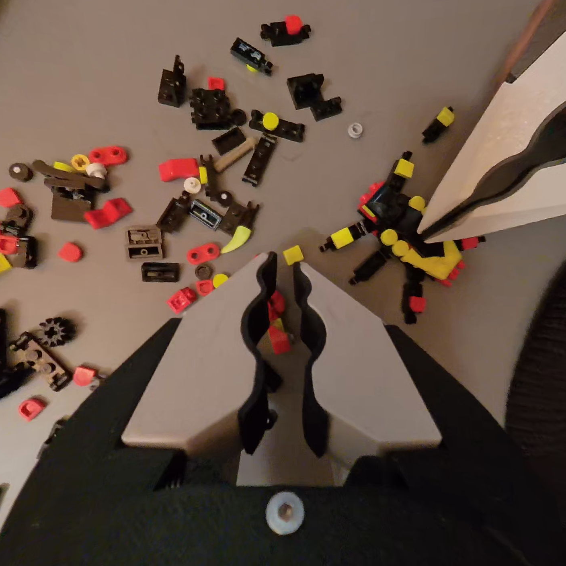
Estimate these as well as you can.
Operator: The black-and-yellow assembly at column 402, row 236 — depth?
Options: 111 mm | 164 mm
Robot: 164 mm
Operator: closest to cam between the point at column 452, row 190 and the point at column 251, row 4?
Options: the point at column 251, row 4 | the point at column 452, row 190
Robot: the point at column 452, row 190
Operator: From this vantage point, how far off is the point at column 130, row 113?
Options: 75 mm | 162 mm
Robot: 162 mm
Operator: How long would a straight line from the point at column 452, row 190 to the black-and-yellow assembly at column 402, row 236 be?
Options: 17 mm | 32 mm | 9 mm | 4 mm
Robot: 32 mm
